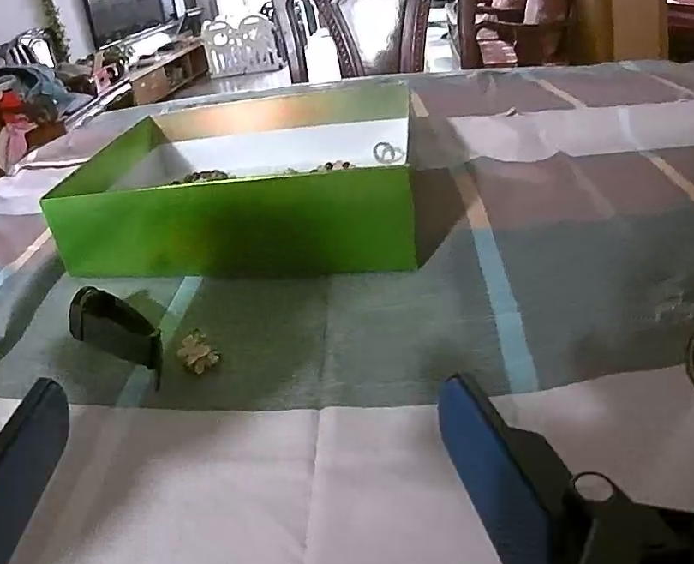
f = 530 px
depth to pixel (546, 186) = 41.7 centimetres.
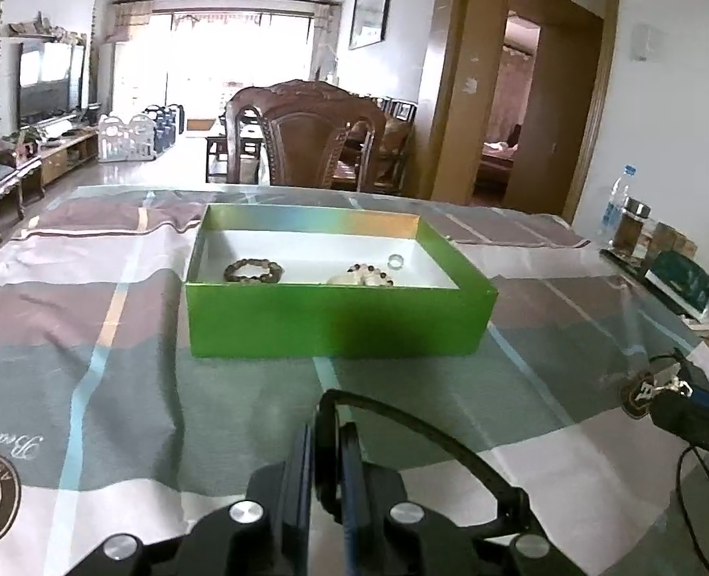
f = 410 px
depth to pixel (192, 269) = 32.1 centimetres.
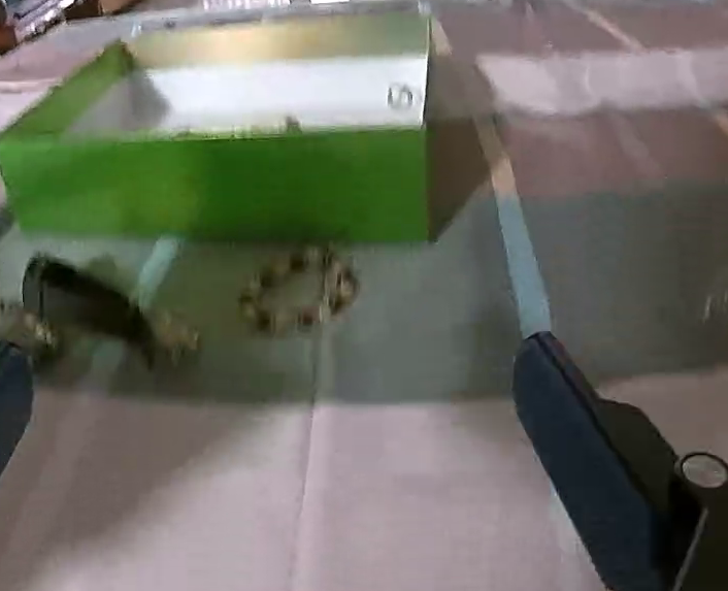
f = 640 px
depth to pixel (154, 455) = 25.5 centimetres.
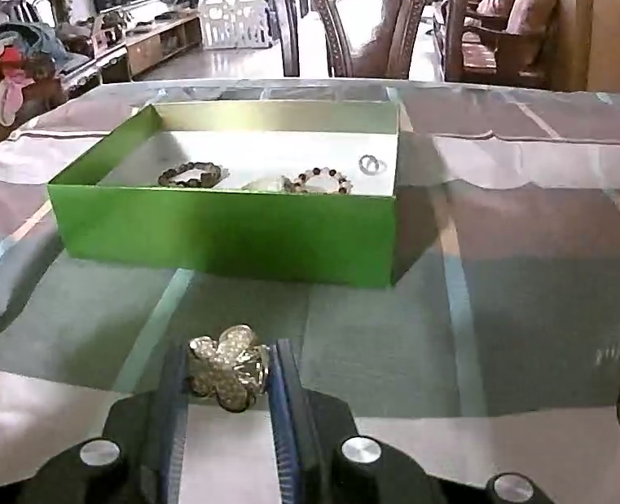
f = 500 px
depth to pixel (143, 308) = 34.7 centimetres.
